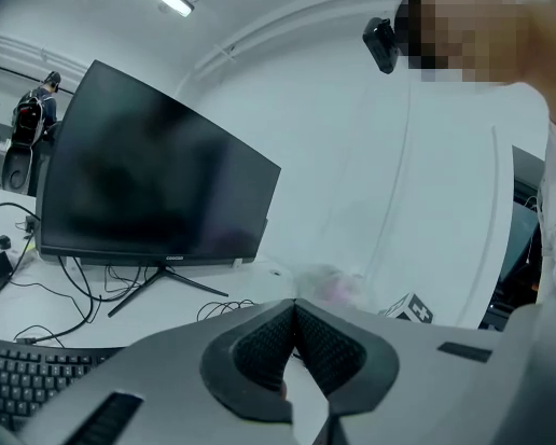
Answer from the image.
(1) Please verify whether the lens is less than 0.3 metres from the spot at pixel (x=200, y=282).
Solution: no
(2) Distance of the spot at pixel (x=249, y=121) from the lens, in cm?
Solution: about 142.5 centimetres
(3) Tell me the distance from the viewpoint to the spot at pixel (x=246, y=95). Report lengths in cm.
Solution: about 156.8 centimetres
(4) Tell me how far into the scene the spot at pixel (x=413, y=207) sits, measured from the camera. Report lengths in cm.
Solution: about 60.7 centimetres
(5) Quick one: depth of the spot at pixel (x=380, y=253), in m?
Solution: about 0.674 metres
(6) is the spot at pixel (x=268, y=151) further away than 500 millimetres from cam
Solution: yes
